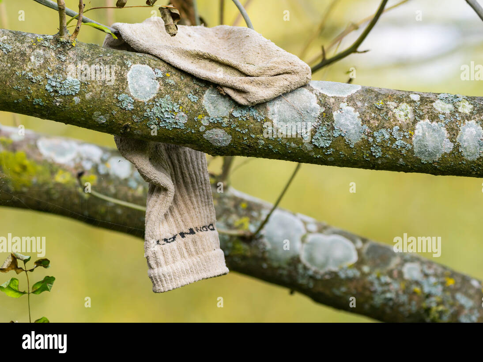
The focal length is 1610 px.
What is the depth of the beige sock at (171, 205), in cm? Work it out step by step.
Endpoints: (126, 137), (165, 292)
Real size ≈ 16.1 cm
Size in pixels = √((165 - 126)² + (292 - 137)²) = 160 px
Distance = focal length · real size / size in pixels = 1610 · 16.1 / 160 = 162.0 cm
